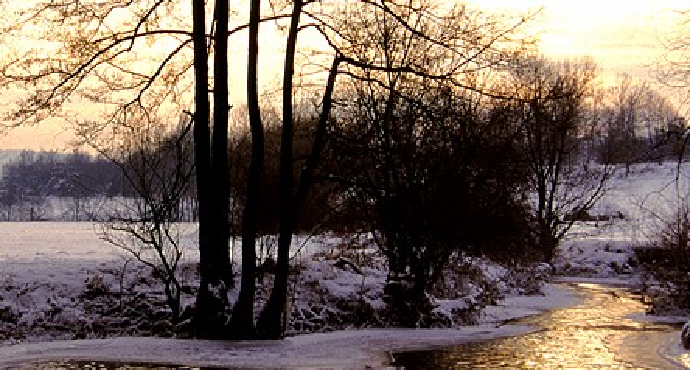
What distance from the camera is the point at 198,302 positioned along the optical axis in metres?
20.5

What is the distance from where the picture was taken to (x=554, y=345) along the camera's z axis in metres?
20.9

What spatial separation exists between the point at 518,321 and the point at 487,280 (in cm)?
523

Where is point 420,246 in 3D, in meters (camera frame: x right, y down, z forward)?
(1.94, 1.59, 26.48)

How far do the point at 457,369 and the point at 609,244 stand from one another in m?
33.1

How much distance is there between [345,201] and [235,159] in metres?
3.78

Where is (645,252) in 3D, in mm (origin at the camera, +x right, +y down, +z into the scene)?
(10087, 2231, 35059)

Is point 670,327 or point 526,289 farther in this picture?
point 526,289

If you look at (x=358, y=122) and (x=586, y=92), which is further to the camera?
(x=586, y=92)

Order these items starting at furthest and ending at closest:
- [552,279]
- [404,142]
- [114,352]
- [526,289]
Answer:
[552,279] > [526,289] > [404,142] > [114,352]

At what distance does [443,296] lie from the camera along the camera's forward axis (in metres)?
28.8

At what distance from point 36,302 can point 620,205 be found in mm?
45631

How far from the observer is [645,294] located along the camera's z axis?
111ft

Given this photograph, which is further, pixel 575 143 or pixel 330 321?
pixel 575 143

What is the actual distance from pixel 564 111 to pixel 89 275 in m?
30.9

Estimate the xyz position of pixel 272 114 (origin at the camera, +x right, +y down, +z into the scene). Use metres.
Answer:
(-2.67, -2.61, 36.28)

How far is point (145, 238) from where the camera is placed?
2141cm

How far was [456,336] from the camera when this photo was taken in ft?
73.7

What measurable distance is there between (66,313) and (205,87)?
5.99m

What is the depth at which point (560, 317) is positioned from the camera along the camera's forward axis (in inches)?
1080

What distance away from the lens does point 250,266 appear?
19833 millimetres

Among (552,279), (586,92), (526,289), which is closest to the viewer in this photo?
(526,289)

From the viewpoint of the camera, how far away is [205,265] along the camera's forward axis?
66.5 feet
